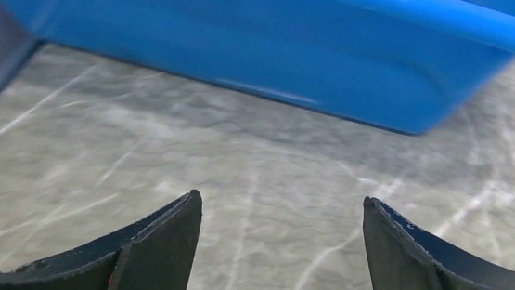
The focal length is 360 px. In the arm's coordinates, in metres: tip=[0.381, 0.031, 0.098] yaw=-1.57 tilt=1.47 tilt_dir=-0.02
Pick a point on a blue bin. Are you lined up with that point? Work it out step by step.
Blue bin: pixel (278, 37)
Going straight down, the gripper lands at: (264, 265)
Error right in the picture: about -0.005 m, ignoring height (the point only appears right of the landing spot because of the viewpoint)
Error up in the picture: about 0.111 m
Picture right, in the arm's axes = (cos(yaw), sin(yaw)) = (cos(-1.57), sin(-1.57)) = (0.001, -1.000)
Picture up, in the arm's axes = (-sin(yaw), cos(yaw)) = (1.000, 0.001)
Move = error right * picture right + error up * picture up = -0.005 * (0.001, -1.000) + 0.111 * (1.000, 0.001) = (0.111, 0.005) m
Goal = tip + move = (0.381, 0.031) + (0.111, 0.005) = (0.492, 0.036) m
Distance to move = sqrt(0.111^2 + 0.005^2) = 0.111 m
Lined up (within 0.02 m)? 0.111 >= 0.02, so no
